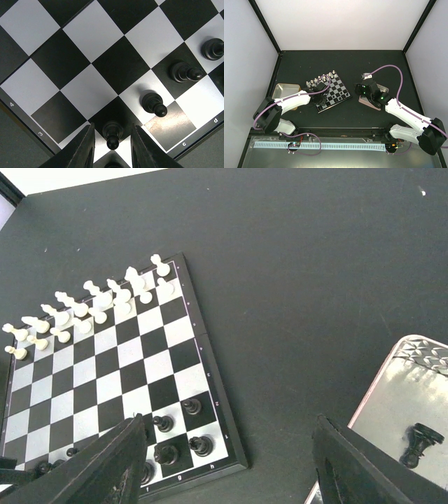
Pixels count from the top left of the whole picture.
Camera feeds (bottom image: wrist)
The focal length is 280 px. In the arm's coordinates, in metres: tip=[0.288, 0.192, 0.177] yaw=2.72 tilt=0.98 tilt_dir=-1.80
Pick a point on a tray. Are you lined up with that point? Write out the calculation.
Tray: at (377, 413)
Where the gripper would land if lowered straight down: (279, 464)
Error right in the picture: about 0.087 m
Error up in the picture: about 0.039 m
Picture right, in the arm's axes = (cos(yaw), sin(yaw)) = (cos(2.72), sin(2.72)) = (-0.912, 0.409)
Picture up, in the arm's axes = (-sin(yaw), cos(yaw)) = (-0.409, -0.912)
Move = error right * picture right + error up * picture up = 0.087 * (-0.912, 0.409) + 0.039 * (-0.409, -0.912) = (-0.095, 0.000) m
New position = tip + move = (0.288, 0.192) + (-0.095, 0.000) = (0.193, 0.192) m
Length of the move = sqrt((-0.095)^2 + 0.000^2) = 0.095 m
Lined up (within 0.02 m)? 0.095 >= 0.02, so no
